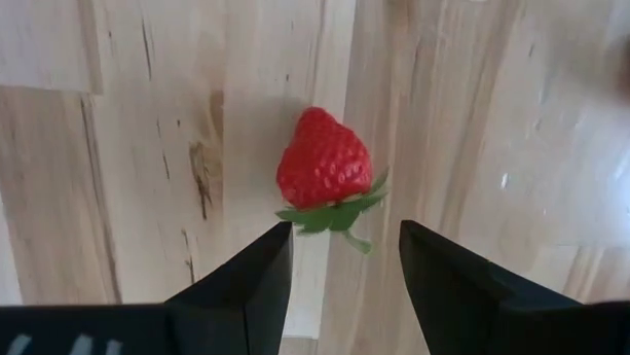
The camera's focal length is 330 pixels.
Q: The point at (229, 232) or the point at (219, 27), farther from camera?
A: The point at (229, 232).
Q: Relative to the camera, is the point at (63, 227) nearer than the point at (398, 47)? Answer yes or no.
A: No.
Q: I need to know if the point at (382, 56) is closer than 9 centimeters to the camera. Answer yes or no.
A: No.
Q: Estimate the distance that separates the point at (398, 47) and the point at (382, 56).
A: 0.6 centimeters.
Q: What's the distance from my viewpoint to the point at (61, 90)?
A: 12.0 centimeters.
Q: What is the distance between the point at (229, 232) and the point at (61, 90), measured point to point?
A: 8.0 centimeters.
